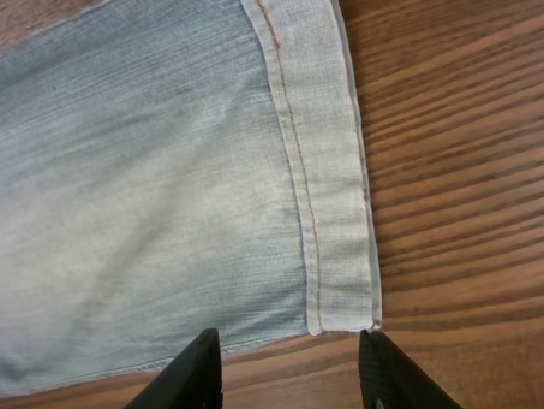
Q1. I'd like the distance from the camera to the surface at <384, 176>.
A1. 17.9 cm

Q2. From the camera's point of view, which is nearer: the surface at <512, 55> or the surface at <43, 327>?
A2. The surface at <512, 55>

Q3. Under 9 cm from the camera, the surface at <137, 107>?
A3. Nope

